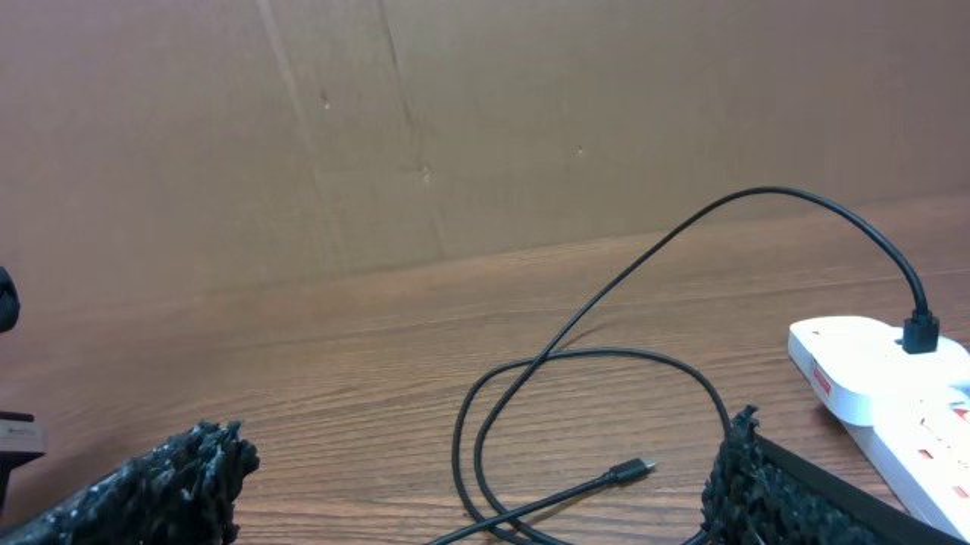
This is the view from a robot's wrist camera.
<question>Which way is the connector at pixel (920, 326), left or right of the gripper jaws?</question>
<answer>right</answer>
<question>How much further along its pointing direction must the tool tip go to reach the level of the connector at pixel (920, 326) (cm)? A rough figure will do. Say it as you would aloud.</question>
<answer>fifteen centimetres</answer>
